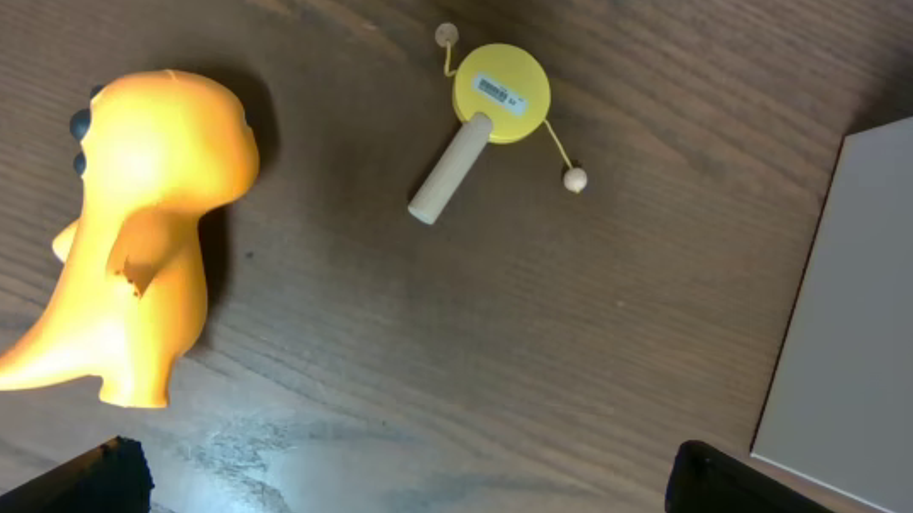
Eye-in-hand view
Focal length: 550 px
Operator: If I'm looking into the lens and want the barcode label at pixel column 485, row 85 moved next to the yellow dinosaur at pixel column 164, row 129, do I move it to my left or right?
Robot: Right
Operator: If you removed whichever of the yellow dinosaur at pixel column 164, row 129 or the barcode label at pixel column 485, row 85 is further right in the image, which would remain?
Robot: The yellow dinosaur
